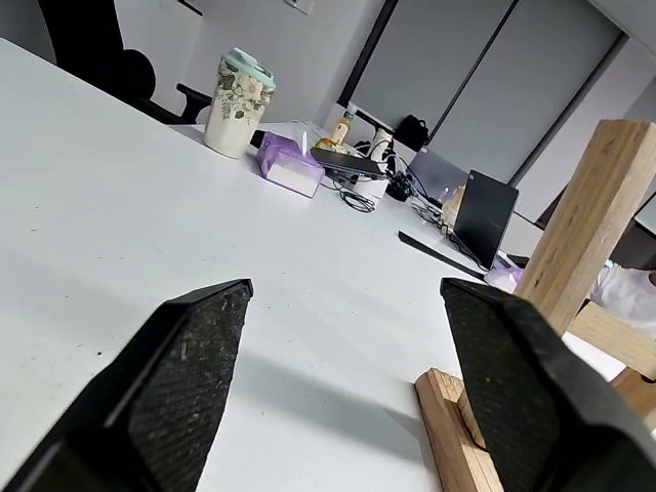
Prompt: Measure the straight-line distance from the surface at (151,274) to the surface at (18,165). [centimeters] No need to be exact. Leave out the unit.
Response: 14

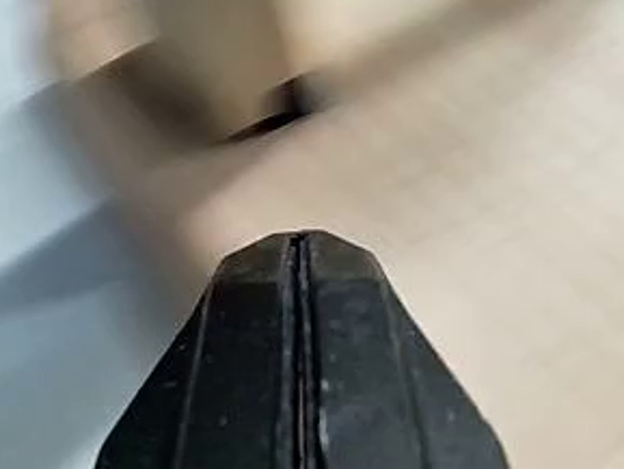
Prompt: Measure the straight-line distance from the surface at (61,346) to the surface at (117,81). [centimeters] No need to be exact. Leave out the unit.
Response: 6

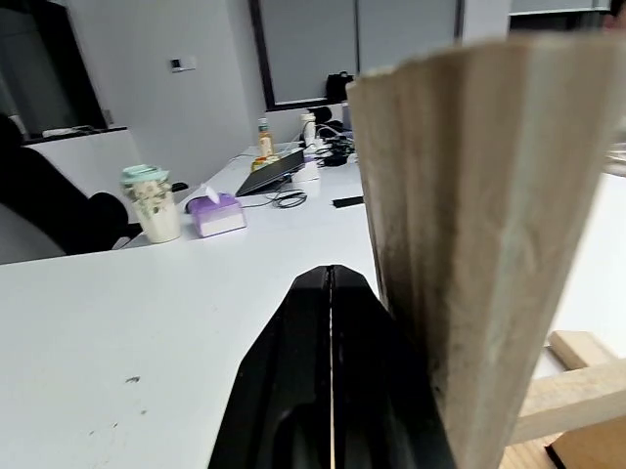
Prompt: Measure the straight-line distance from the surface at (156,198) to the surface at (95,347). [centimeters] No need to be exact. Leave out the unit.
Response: 33

